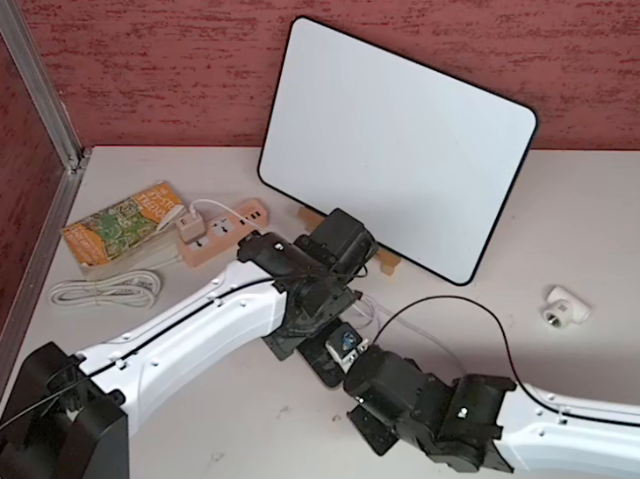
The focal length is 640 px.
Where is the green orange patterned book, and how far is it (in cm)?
(140, 231), 107.6 cm
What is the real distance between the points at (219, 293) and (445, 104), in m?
0.48
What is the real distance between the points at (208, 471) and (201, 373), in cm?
38.9
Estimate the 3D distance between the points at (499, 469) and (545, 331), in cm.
45.5
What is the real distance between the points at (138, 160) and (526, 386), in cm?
90.1
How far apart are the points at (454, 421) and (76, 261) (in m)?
0.70
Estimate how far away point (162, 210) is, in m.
1.10
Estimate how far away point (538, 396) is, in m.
0.56
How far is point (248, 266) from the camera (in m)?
0.58
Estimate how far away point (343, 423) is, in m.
0.90
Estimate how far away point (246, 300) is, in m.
0.55
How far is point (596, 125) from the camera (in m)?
1.22
